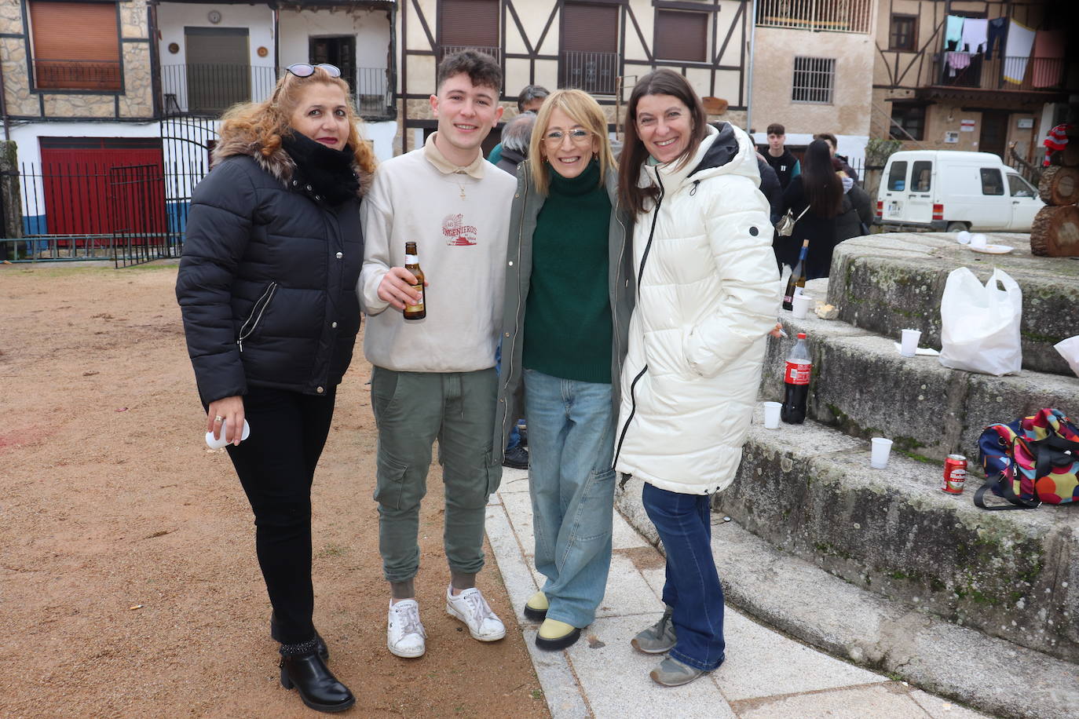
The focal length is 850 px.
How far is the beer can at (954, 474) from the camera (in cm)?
313.5
